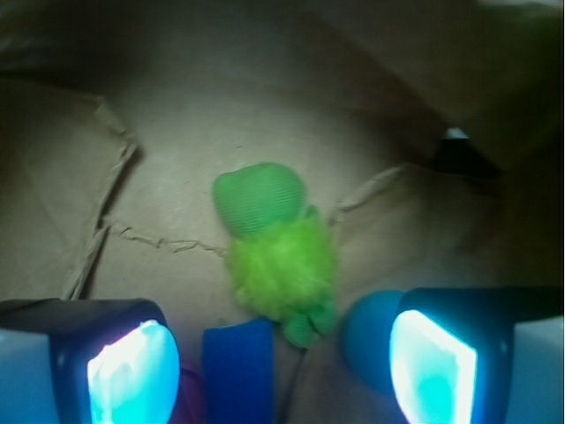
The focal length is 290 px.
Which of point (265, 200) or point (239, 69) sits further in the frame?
point (239, 69)

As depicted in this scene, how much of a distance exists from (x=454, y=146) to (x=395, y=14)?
0.076 metres

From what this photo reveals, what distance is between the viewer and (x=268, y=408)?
0.113m

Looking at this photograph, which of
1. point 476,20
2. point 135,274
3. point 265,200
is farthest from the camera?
point 135,274

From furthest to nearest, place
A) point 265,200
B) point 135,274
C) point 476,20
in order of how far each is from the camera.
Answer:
1. point 135,274
2. point 265,200
3. point 476,20

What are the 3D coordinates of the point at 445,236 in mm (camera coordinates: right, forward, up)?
(83, 134, -9)

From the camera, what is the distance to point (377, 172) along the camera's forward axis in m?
0.138

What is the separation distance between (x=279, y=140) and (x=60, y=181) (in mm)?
103

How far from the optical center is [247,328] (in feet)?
0.385

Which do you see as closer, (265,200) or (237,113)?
(265,200)

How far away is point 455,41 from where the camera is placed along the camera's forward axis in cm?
7.3

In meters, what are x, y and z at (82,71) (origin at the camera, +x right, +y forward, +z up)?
(-0.086, 0.127, 0.067)

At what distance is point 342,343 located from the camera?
0.425 feet

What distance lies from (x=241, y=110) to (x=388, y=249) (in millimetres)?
96

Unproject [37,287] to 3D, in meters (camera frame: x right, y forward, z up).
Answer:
(-0.103, 0.123, -0.032)

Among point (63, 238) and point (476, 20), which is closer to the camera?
point (476, 20)

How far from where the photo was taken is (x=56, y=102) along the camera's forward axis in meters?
0.128

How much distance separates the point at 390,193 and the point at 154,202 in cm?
11.0

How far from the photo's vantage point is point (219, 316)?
0.433 feet

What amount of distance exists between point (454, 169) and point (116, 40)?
0.539ft

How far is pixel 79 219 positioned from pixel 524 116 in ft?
0.542

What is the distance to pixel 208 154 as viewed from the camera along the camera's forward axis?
0.137 metres

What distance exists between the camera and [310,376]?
0.128 metres
